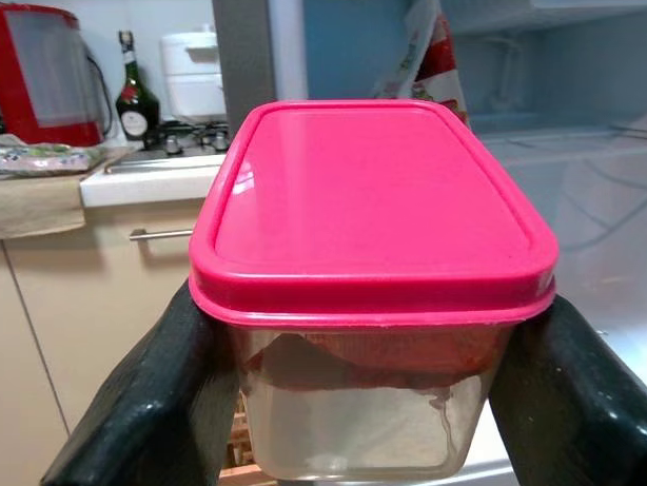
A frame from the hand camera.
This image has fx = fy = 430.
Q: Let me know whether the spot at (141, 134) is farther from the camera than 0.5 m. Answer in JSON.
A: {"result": true}
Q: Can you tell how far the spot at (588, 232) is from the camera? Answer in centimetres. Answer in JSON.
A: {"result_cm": 44.9}
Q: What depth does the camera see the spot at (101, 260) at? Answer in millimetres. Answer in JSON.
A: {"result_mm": 638}
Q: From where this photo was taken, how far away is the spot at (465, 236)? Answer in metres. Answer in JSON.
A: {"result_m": 0.072}
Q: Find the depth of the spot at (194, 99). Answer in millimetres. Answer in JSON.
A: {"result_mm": 854}
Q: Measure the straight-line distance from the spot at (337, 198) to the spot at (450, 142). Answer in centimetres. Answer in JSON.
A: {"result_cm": 4.2}
